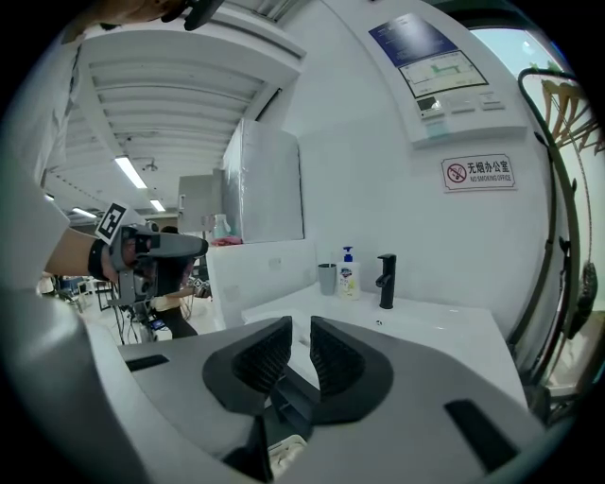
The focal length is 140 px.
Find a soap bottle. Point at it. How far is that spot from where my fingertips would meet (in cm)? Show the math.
Where the fingertips would meet: at (293, 313), depth ≈ 10.7 cm
Soap bottle: at (347, 271), depth ≈ 50.2 cm
Ahead = object depth - fingertip depth = 50.2 - 10.7 = 39.5 cm
Right of the fingertips ≈ 17.1 cm
Down from the fingertips ≈ 4.0 cm
Total distance = sqrt(ahead^2 + right^2 + down^2) = sqrt(39.5^2 + 17.1^2 + 4.0^2) = 43.2 cm
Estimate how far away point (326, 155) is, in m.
0.663
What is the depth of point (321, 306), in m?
0.494
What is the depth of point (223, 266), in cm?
48.3
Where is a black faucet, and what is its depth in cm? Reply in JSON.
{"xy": [385, 281], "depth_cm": 36.0}
